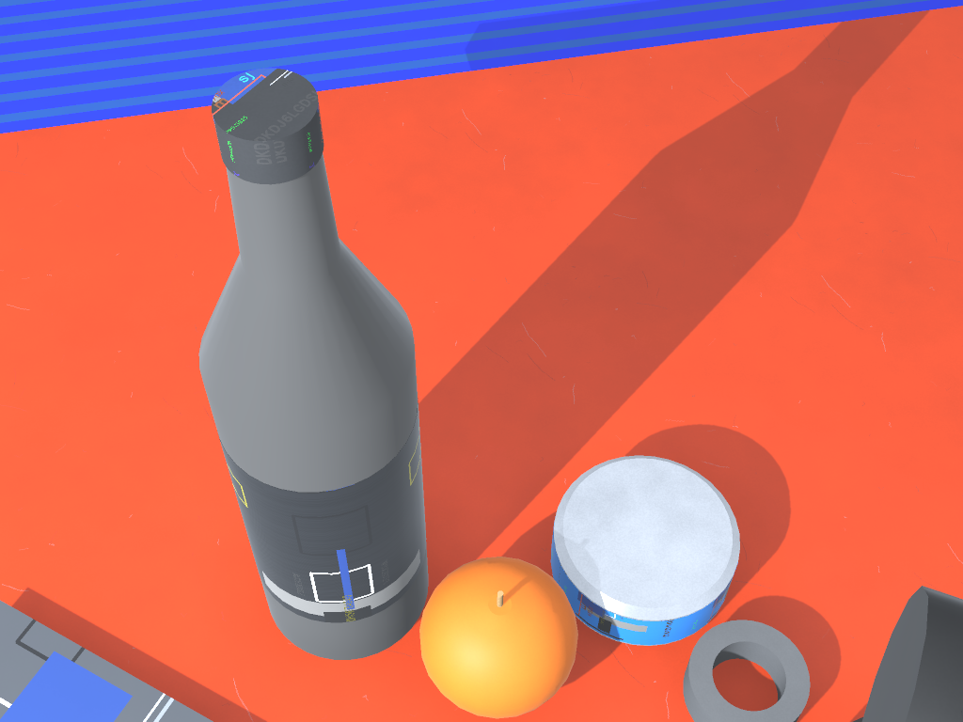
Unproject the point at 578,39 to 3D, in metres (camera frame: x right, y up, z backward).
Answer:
(0.163, 0.538, -2.143)

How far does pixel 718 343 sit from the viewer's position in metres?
0.690

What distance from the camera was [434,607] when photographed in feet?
1.780

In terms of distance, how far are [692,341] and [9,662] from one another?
0.374 m

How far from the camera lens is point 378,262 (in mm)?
722

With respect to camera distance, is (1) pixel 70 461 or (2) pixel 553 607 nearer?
(2) pixel 553 607

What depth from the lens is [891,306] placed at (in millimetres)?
706

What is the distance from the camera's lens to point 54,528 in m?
0.621

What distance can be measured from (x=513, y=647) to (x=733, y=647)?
111 millimetres

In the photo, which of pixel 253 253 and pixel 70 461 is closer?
pixel 253 253

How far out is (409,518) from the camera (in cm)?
51.7

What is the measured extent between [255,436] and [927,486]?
0.362 m

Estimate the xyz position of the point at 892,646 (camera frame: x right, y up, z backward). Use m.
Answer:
(0.147, -0.102, -0.457)

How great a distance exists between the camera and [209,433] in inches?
25.74

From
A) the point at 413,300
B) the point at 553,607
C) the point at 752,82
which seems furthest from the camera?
the point at 752,82

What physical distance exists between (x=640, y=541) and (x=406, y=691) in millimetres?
125

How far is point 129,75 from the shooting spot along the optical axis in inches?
81.98
